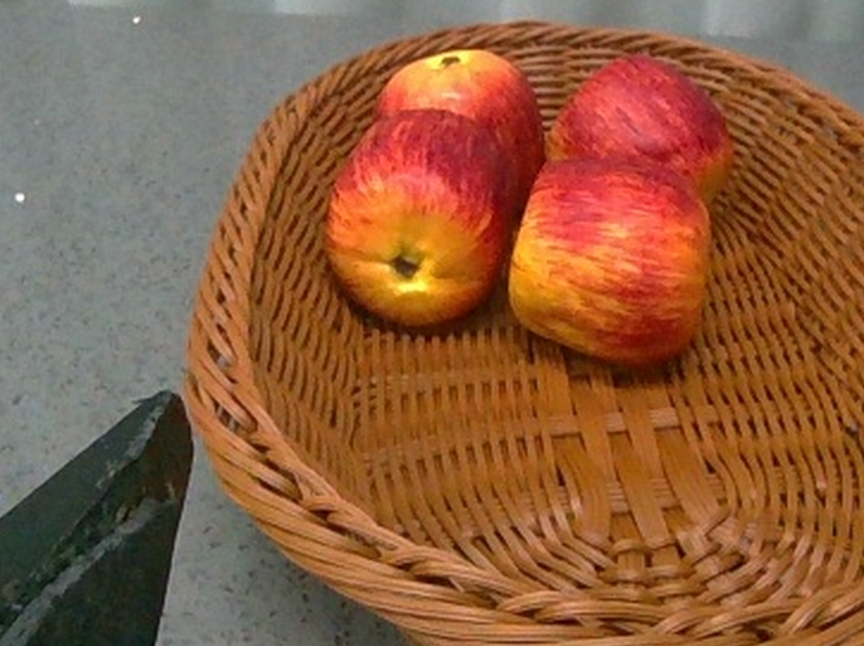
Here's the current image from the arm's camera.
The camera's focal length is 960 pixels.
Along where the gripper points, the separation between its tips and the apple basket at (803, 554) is 3.8 inches.
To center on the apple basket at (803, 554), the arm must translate right.
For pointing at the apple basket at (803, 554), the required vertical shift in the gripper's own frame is down.
